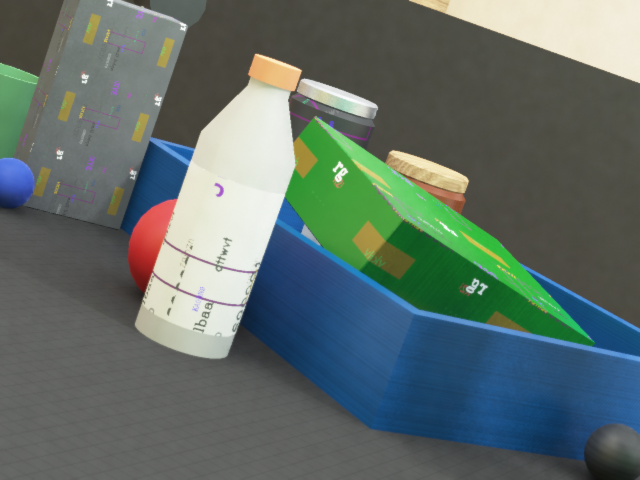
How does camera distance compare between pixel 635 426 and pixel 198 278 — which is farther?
pixel 635 426

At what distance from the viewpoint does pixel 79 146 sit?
113.9cm

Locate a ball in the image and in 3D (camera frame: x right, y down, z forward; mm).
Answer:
(15, 183), at (-225, -42, 1087)

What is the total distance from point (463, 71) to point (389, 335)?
0.924m

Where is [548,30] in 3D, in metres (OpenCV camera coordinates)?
(0.777, -0.713, 4.999)

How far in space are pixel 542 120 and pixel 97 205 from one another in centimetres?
71.6

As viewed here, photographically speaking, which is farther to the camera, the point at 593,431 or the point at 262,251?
the point at 593,431

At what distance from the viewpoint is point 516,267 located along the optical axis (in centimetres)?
115.4

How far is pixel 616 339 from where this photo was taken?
1.120 m

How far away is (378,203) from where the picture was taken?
99.1cm

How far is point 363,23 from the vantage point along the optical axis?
1816 millimetres

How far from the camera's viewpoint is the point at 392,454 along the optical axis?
33.25 inches

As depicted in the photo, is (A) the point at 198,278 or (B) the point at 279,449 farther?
(A) the point at 198,278

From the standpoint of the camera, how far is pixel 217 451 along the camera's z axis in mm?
743

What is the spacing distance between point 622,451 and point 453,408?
0.113m

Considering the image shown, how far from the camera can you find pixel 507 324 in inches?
41.47

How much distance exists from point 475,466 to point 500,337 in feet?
0.271

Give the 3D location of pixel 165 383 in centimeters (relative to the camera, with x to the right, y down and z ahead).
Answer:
(-8.7, 8.0, 82.3)
